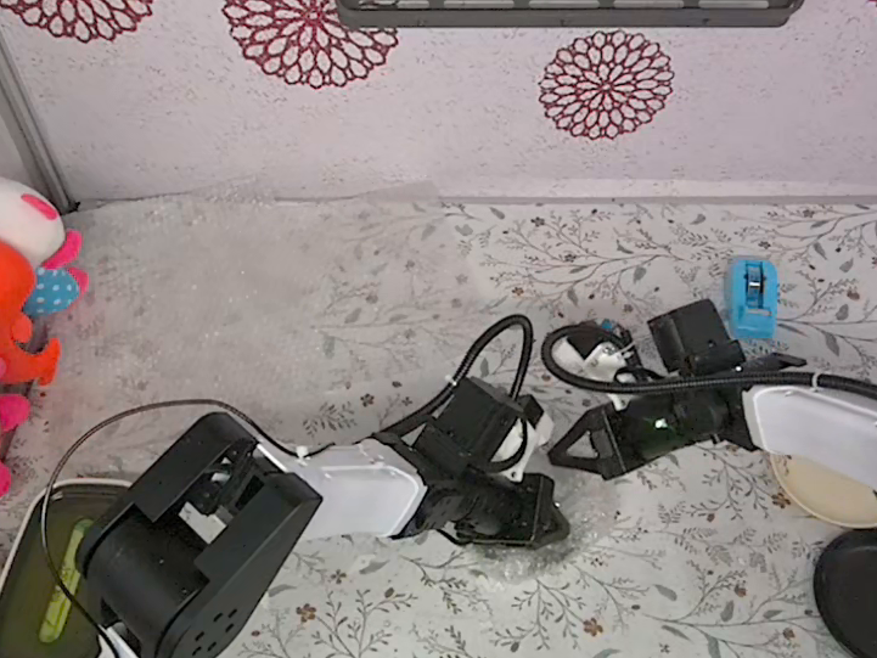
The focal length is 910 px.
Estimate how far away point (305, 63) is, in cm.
111.5
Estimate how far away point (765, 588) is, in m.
0.906
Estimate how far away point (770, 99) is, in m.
1.167
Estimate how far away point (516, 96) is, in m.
1.159
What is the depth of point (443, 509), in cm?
74.5
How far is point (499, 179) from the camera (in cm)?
126.2
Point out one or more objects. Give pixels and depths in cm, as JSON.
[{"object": "white pink plush toy", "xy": [11, 211], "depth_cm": 96.1}]
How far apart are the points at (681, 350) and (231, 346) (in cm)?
54.8
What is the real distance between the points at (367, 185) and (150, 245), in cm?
30.2
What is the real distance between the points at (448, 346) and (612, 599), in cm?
34.8
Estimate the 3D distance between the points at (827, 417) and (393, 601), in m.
0.472
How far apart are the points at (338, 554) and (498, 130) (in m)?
0.584
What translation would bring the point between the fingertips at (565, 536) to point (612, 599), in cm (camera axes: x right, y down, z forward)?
4.4, 5.5, -2.5
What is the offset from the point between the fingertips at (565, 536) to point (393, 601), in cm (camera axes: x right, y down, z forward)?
-17.3, 5.6, -2.7
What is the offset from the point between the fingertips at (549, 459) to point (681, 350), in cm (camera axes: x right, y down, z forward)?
10.5, -11.8, -11.9
